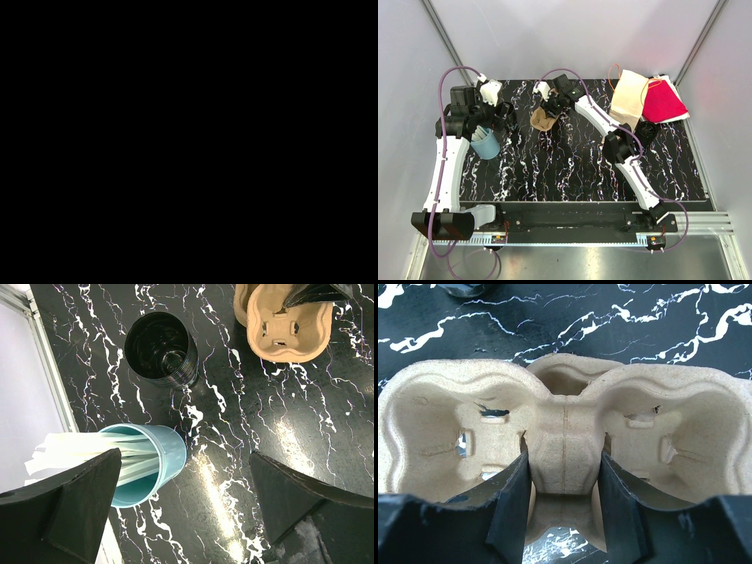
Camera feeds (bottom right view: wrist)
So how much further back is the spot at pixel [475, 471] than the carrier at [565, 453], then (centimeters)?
4.6

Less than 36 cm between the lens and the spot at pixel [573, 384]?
yes

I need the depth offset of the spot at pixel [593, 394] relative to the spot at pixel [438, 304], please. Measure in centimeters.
-10.4

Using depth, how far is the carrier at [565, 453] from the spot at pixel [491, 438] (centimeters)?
6.8

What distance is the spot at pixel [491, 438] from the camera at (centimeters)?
16.3

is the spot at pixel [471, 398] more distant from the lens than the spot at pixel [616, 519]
yes

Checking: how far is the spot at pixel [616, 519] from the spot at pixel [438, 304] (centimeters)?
24.9

